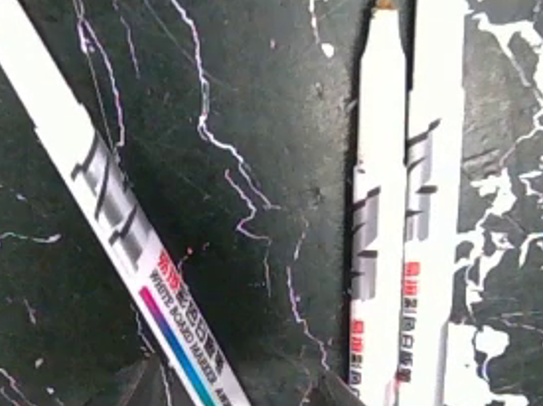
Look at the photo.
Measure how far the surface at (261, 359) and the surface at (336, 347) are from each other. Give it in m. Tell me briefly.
Approximately 0.017 meters.
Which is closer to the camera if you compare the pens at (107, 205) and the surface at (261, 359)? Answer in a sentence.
It looks like the pens at (107, 205) is nearer.
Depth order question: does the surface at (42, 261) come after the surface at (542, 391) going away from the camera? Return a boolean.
False
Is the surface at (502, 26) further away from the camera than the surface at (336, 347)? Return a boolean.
False
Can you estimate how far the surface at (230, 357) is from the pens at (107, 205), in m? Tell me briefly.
Approximately 0.048 meters.
